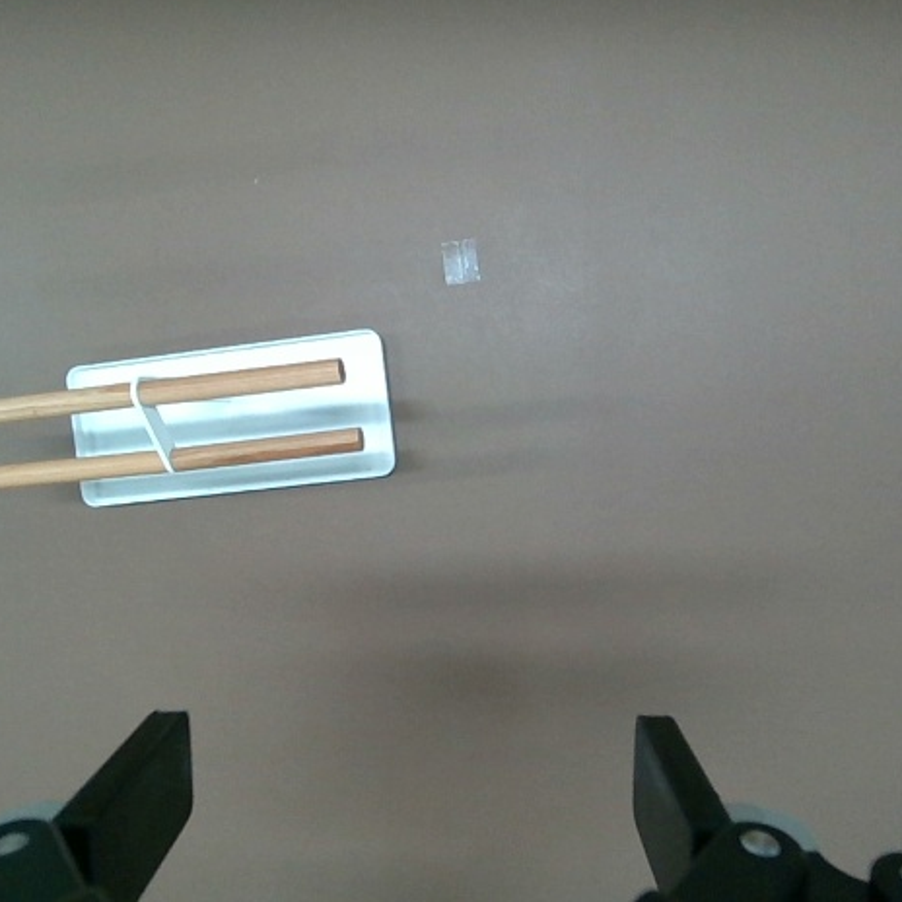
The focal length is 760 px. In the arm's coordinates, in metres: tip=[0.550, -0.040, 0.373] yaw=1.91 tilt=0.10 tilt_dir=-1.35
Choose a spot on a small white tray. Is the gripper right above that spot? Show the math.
Small white tray: pixel (350, 405)
Where the gripper would land: (504, 489)
Gap right in the picture ≈ -0.109 m
Gap up in the picture ≈ 0.062 m
Picture right, in the arm's axes = (cos(yaw), sin(yaw)) = (cos(1.91), sin(1.91)) = (-0.333, 0.943)
Picture up, in the arm's axes = (-sin(yaw), cos(yaw)) = (-0.943, -0.333)
Move = gap right · picture right + gap up · picture up = -0.109 · (-0.333, 0.943) + 0.062 · (-0.943, -0.333) = (-0.022, -0.123) m
Goal = tip + move = (0.550, -0.040) + (-0.022, -0.123) = (0.528, -0.163) m
Length of the move = √((-0.022)² + (-0.123)²) = 0.125 m
Lined up (within 0.02 m)? 0.125 ≥ 0.02, so no
